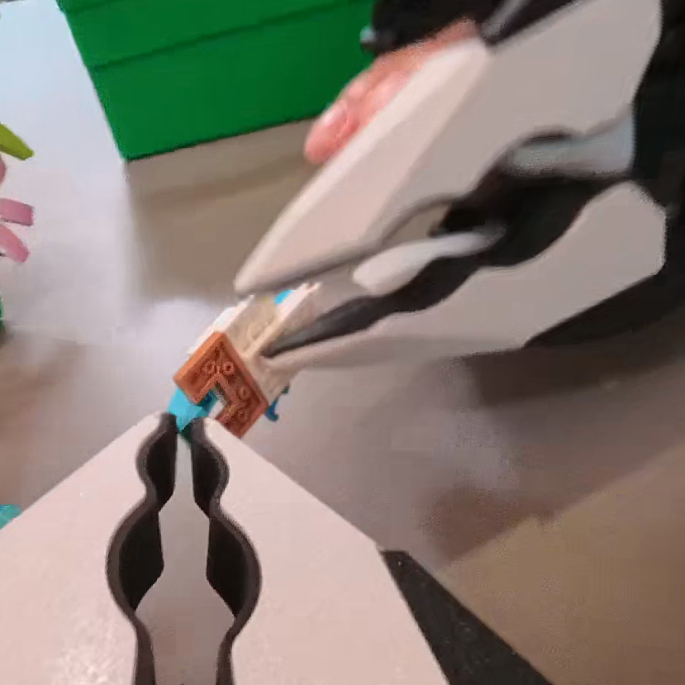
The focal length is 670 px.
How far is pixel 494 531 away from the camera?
7.53 inches

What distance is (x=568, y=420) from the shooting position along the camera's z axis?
222 millimetres

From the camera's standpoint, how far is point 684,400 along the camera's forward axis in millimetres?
226

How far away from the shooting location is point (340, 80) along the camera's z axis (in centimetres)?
39.7

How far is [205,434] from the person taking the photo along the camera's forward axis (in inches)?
4.78

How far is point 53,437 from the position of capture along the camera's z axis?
8.99 inches

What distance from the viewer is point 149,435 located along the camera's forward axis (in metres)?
0.117

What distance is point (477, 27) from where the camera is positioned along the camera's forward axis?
0.577ft
